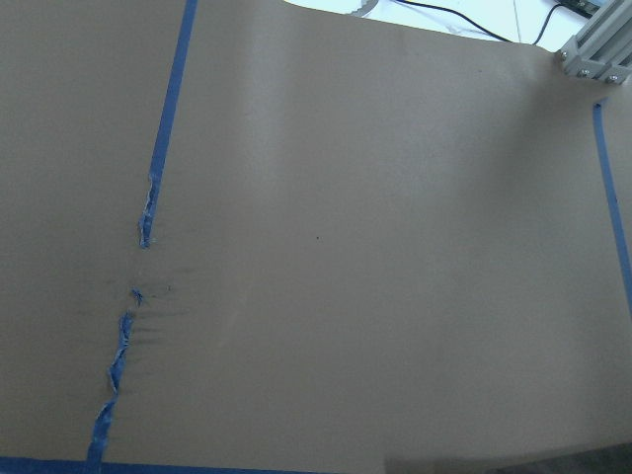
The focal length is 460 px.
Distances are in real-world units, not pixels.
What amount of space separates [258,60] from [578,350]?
356 millimetres

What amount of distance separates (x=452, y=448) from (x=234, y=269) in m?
0.196

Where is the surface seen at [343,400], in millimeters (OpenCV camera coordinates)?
(18, 110, 314)

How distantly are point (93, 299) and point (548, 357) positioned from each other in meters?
0.334

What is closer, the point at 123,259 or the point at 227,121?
the point at 123,259

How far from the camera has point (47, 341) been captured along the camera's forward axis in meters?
0.296

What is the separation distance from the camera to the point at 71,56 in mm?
375

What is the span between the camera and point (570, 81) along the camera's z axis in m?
0.462

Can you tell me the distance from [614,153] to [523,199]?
4.77 inches

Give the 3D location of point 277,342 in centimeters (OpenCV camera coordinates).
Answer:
(-2.7, 7.1, 32.0)

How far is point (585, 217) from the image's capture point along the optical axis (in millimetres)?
405

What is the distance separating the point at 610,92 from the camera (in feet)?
1.530

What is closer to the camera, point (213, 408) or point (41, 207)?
point (213, 408)

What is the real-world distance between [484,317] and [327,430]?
5.80 inches

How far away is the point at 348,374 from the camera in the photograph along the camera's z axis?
32.1 cm

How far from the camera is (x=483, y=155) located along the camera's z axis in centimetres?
41.0

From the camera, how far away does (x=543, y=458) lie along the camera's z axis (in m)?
0.321

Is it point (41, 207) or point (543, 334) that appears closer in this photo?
point (41, 207)

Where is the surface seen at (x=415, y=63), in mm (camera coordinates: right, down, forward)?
(94, -167, 436)

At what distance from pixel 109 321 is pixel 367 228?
19.9 centimetres

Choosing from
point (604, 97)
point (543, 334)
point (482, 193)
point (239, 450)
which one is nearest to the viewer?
point (239, 450)

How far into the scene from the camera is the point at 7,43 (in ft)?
1.212

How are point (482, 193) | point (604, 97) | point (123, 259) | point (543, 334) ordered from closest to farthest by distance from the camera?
1. point (123, 259)
2. point (543, 334)
3. point (482, 193)
4. point (604, 97)
